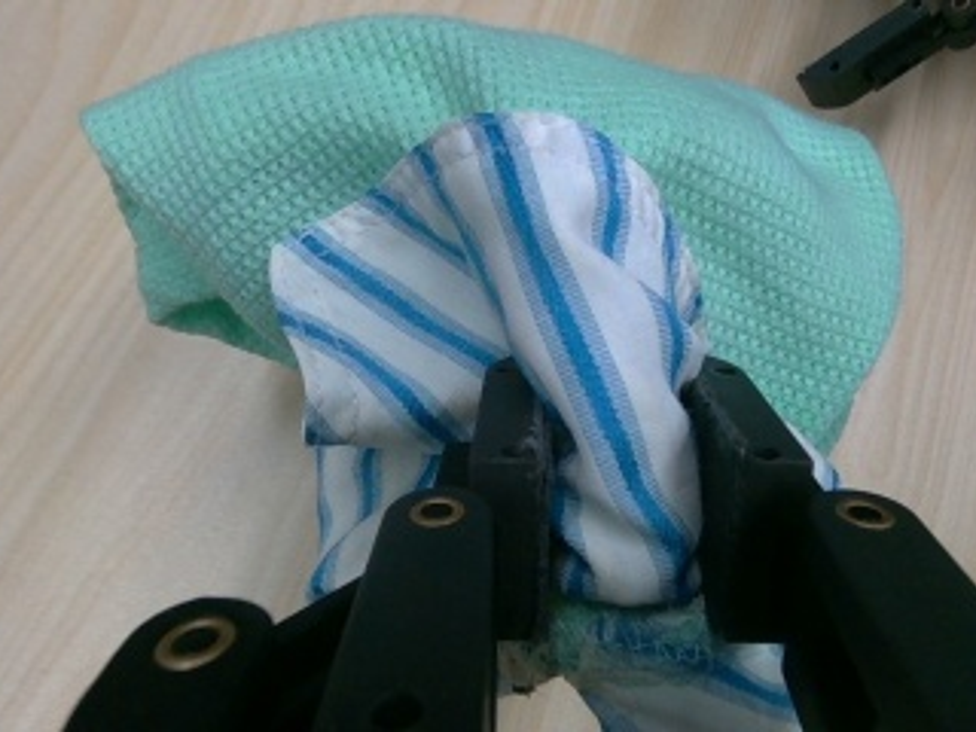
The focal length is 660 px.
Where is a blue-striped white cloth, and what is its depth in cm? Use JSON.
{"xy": [504, 254], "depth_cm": 8.5}
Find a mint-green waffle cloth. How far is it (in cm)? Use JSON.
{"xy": [245, 144], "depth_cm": 10.1}
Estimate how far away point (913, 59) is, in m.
0.230
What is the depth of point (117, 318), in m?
0.188
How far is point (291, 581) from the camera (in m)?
0.174
